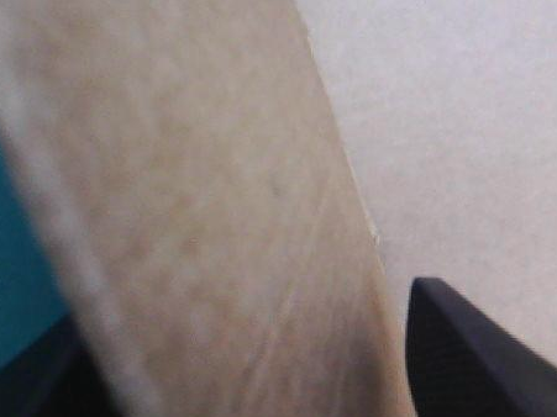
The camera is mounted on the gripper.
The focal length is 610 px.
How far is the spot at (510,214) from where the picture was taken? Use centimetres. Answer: 15.5 centimetres.
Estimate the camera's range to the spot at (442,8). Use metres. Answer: 0.139 metres.
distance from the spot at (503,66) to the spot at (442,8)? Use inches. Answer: 0.8 inches.
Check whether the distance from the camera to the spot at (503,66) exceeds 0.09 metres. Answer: Yes.
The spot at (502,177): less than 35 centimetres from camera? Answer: Yes.
